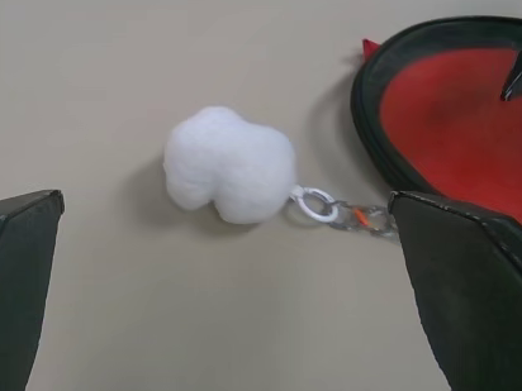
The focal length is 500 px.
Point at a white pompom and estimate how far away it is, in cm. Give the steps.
Location: (226, 161)
Edges: (167, 147), (294, 184)
Apparent size = √((294 - 167)² + (184 - 147)²) = 132 px
Real size ≈ 6.3 cm
Depth = focal length × real size / apparent size = 500 × 6.3 / 132 = 23.9 cm
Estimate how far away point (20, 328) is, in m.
0.077
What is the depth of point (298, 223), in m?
0.239
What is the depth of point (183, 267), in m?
0.229
